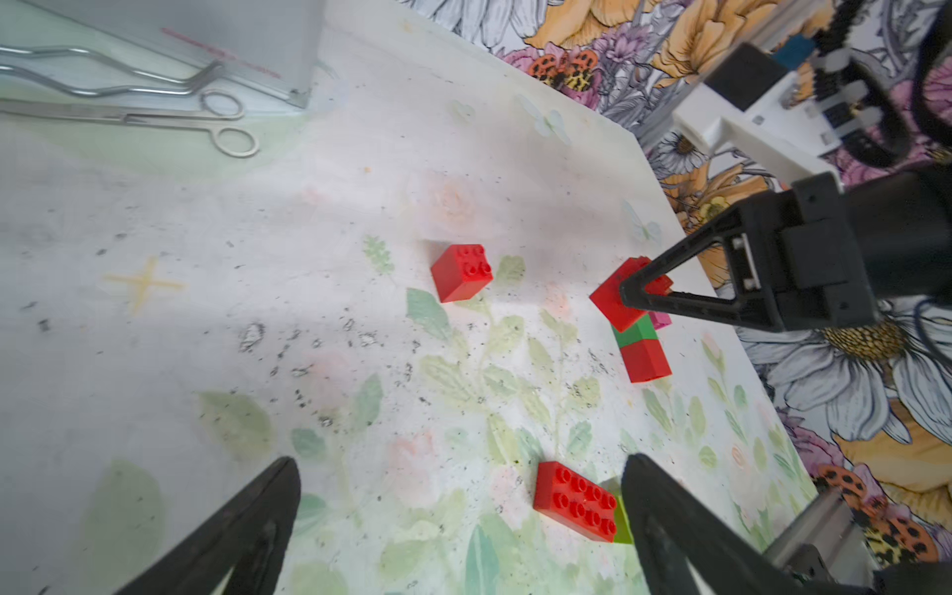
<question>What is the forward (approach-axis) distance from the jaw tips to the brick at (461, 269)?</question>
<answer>about 17.5 cm</answer>
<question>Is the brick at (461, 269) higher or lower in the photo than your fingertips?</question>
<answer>higher</answer>
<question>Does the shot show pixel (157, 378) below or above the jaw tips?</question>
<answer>above</answer>
